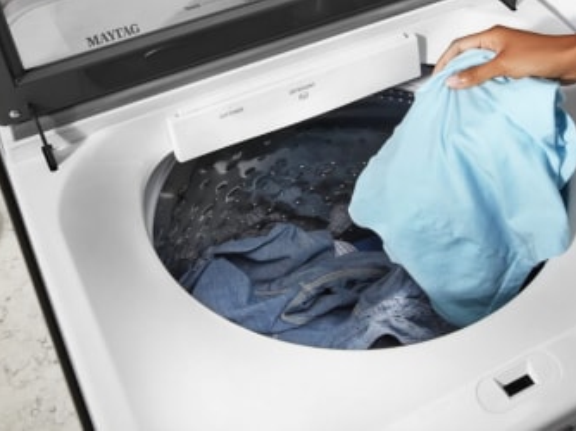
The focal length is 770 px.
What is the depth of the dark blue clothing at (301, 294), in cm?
100.2
